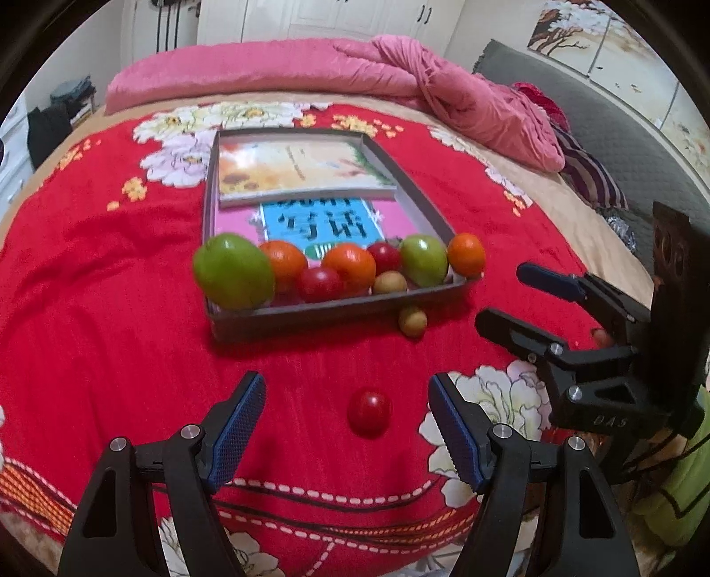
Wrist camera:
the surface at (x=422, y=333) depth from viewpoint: 21 cm.
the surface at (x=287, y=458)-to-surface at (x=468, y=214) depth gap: 20 cm.
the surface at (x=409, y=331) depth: 21 cm.
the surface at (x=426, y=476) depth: 15 cm.
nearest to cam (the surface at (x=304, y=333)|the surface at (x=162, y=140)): The surface at (x=304, y=333).
